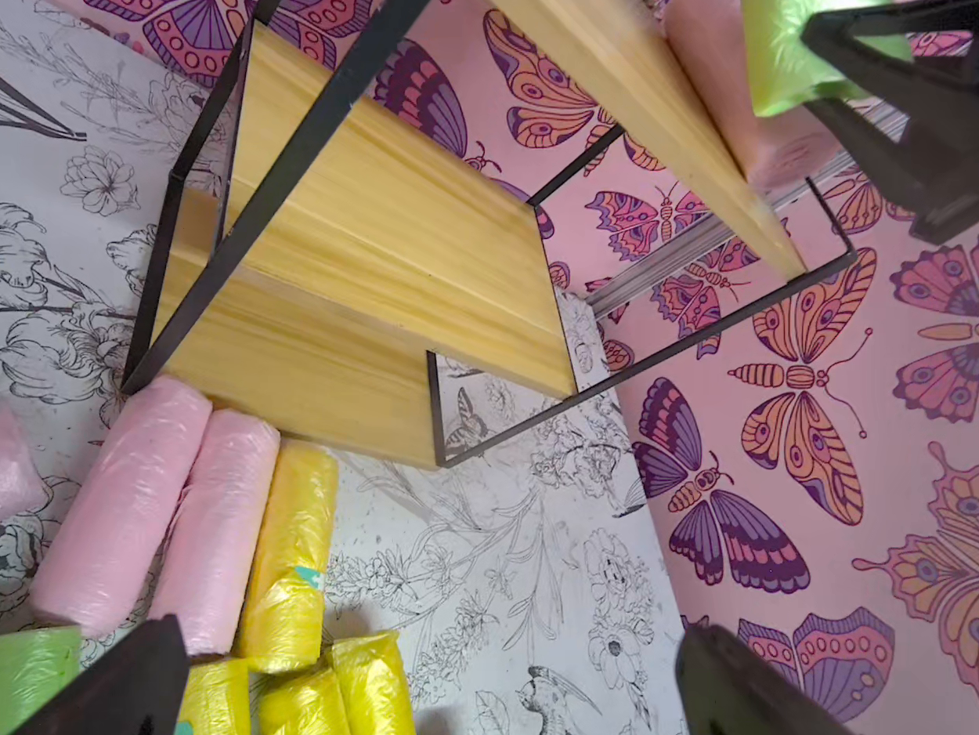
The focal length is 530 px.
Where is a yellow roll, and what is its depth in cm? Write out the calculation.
Pixel: (279, 639)
Opposite edges: (255, 552), (326, 566)
Span in pixels = sqrt((326 - 255)^2 + (566 - 552)^2) = 72 px
Actual span ≈ 4.8 cm
Depth = focal length * actual span / span in pixels = 530 * 4.8 / 72 = 35.3 cm
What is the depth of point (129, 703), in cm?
8.0
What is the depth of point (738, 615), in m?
0.703
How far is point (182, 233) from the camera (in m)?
0.446
